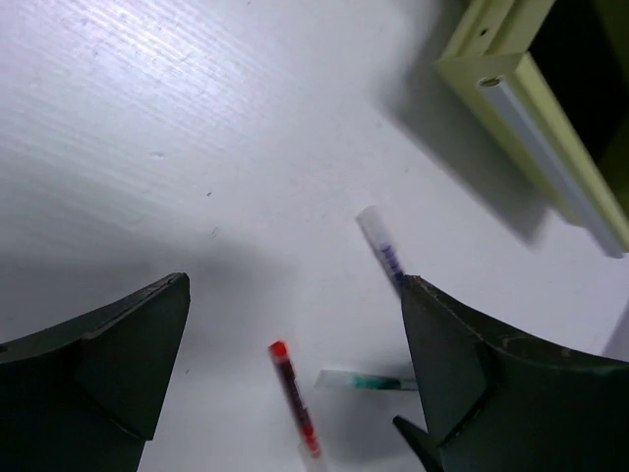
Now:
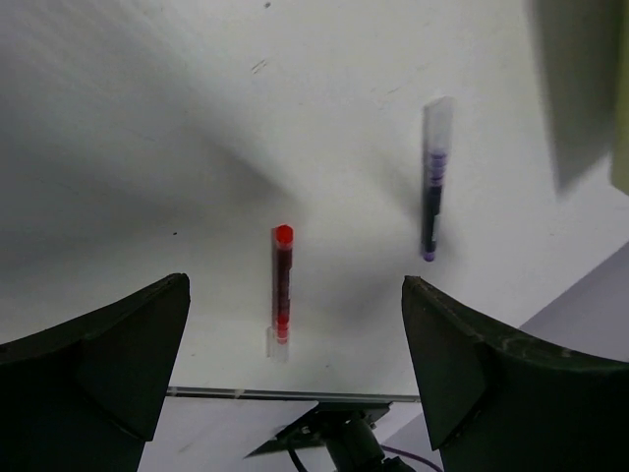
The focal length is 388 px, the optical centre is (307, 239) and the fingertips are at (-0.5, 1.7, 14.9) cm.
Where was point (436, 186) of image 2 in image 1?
[398, 272]
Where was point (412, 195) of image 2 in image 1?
[381, 285]
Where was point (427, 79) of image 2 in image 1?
[346, 199]
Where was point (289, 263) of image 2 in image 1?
[292, 372]
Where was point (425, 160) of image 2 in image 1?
[378, 256]
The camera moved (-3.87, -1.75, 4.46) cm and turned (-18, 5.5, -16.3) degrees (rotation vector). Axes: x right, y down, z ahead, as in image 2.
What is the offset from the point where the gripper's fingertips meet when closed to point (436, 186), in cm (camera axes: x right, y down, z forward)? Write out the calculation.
Same point in image 1: (398, 272)
Lens distortion: small
Corrected for the turn = (398, 272) rotated by (18, -5.5, 16.3) degrees = (365, 170)
Shift in x = 365 − 436 = -71 px
Pixels from centre = 365 − 307 = 58 px
Depth = (focal length × move right − pixels from centre × move ahead) / shift = (388 × (-3.87) − 58 × 4.46) / (-71) = (-1501.56 − 258.68) / (-71) = -1760.24 / (-71) = 24.8 cm
Right of the camera ≈ 8.4 cm
Down from the camera ≈ -3.4 cm
Offset = (right, down, depth) − fingertips = (8.4, -3.4, 24.8) − (-0.5, 1.7, 14.9) = (8.9, -5.1, 9.9) cm
Between the fingers? no
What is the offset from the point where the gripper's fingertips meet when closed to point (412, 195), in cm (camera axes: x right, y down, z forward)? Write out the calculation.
Same point in image 1: (381, 285)
Lens distortion: small
Corrected for the turn = (381, 285) rotated by (18, -5.5, 16.3) degrees = (345, 177)
Shift in x = 345 − 412 = -67 px
Pixels from centre = 345 − 307 = 38 px
Depth = (focal length × move right − pixels from centre × move ahead) / shift = (388 × (-3.87) − 38 × 4.46) / (-67) = (-1501.56 − 169.48) / (-67) = -1671.04 / (-67) = 24.9 cm
Right of the camera = (x − centre x) × depth / focal length = (412 − 307) × 24.9 / 388 = 6.7 cm
Down from the camera = (y − centre y) × depth / focal length = (195 − 239) × 24.9 / 388 = -2.8 cm
Offset = (right, down, depth) − fingertips = (6.7, -2.8, 24.9) − (-0.5, 1.7, 14.9) = (7.2, -4.5, 10.0) cm
Between the fingers? no
